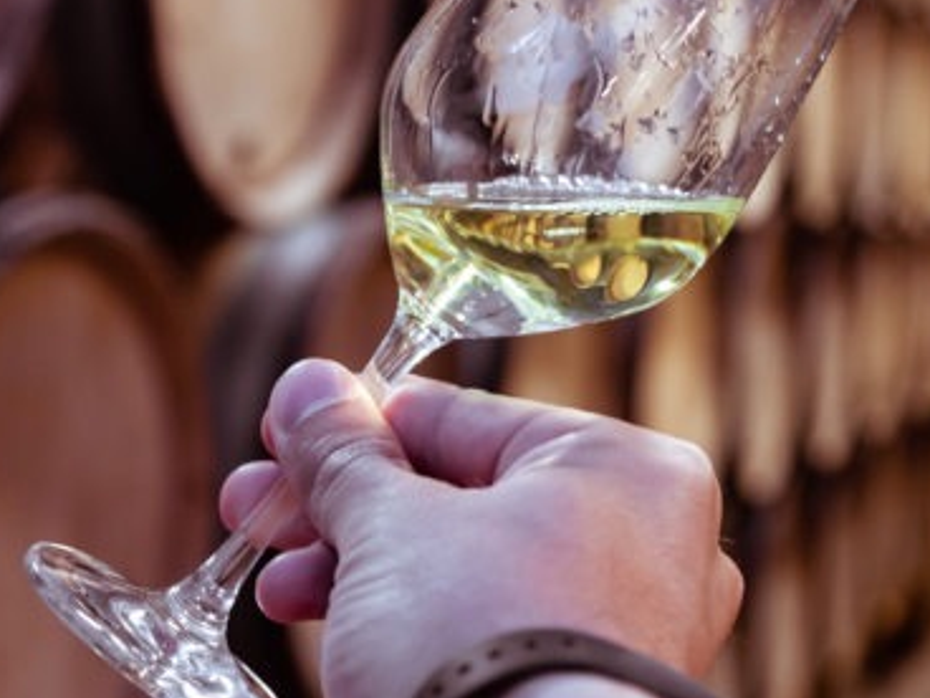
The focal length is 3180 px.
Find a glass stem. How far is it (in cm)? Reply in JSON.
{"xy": [281, 499], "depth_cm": 64.5}
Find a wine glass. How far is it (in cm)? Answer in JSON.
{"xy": [549, 158], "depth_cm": 63.2}
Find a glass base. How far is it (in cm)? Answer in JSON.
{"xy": [165, 653], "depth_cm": 66.7}
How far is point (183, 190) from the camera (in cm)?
98.9
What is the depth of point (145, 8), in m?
0.94
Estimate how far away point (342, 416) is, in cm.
62.4
